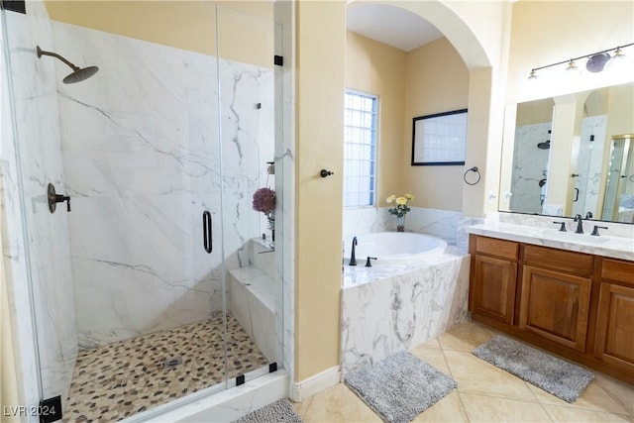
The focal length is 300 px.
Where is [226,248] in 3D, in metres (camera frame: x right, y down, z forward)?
(-0.79, 0.32, 2.61)

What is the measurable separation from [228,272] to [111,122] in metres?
1.44

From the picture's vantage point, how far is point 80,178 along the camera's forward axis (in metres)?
2.14

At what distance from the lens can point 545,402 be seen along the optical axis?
1745 mm

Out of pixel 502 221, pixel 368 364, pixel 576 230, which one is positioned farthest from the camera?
pixel 502 221

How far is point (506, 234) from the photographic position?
7.81 feet

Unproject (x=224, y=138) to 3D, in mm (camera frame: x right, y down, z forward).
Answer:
(-808, -639, 2619)

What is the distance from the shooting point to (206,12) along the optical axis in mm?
2445

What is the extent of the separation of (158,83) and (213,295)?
182 cm

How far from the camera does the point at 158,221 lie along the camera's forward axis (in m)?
2.45

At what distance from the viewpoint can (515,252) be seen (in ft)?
7.70

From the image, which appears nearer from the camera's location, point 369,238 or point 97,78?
point 97,78

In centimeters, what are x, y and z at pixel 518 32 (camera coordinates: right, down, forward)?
(181, -161, 270)

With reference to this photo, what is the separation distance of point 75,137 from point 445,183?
11.0 ft

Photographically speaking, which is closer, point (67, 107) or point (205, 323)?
point (67, 107)

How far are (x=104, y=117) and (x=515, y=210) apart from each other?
3.52 m

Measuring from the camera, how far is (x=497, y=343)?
2344mm

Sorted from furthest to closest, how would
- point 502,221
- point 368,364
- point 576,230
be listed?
point 502,221 → point 576,230 → point 368,364

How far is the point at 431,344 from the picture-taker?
2350 millimetres

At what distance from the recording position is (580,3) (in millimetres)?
2342

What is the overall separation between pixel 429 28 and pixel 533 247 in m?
2.39

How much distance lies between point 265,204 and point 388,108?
2.37 m

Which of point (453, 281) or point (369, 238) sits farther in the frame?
point (369, 238)
